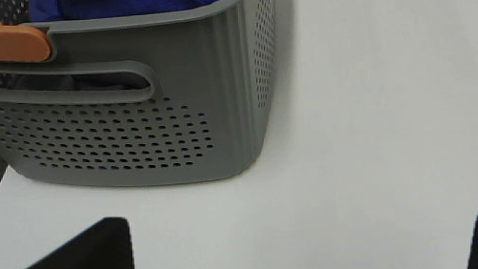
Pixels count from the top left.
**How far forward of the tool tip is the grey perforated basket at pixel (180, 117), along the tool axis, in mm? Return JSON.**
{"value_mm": 230}

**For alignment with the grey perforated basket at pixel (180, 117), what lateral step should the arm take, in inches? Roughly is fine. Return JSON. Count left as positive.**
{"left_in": 3}

